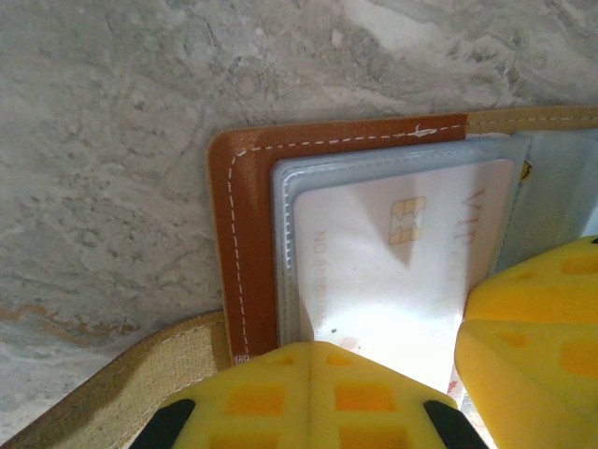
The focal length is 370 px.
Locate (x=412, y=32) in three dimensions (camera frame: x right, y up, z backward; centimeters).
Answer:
(2.2, 3.9, -7.3)

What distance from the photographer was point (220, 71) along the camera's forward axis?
64 mm

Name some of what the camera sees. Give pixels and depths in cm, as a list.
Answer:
- pale credit card (392, 253): 8.6 cm

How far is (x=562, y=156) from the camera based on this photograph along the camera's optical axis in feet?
0.31

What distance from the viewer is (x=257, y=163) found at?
7.0 cm

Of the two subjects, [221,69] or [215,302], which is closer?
[221,69]

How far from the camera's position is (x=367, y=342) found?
0.10 metres

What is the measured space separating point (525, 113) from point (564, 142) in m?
0.02

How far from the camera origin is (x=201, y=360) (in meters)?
0.09

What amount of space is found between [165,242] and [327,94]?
0.145ft

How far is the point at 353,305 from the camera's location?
89mm

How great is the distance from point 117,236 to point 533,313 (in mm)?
97

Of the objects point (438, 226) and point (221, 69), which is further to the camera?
point (438, 226)

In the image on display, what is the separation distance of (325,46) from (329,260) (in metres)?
0.04

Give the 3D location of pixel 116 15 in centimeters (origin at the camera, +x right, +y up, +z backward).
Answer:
(-2.9, 3.2, -5.6)

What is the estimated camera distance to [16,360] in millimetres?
75

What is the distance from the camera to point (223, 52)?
63 millimetres

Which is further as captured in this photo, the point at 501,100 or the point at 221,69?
the point at 501,100
